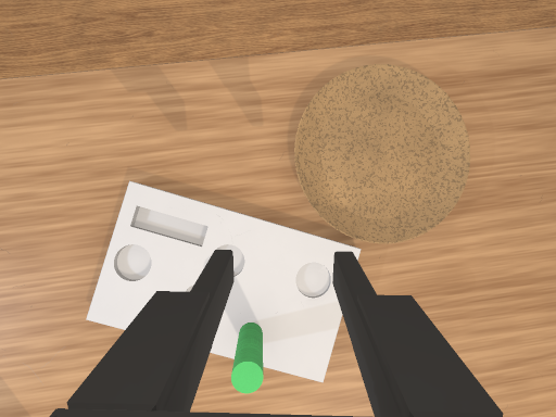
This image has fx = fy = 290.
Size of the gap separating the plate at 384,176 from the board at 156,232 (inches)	0.3 inches
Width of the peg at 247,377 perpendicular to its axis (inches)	0.8 inches
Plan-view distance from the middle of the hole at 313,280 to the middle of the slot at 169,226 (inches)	5.5 inches
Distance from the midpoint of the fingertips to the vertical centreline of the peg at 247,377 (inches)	3.2 inches
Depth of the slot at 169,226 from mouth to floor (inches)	0.3 inches
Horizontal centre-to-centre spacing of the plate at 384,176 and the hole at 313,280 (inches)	5.3 inches
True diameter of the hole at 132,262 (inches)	1.3 inches
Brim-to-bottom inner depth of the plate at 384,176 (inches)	0.5 inches
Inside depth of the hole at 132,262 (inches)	0.2 inches
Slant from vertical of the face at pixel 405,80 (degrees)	60 degrees
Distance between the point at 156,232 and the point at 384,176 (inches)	8.8 inches
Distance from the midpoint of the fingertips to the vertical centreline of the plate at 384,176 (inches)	5.3 inches
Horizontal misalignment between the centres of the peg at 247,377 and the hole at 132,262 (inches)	4.8 inches
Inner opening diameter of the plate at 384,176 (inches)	6.6 inches
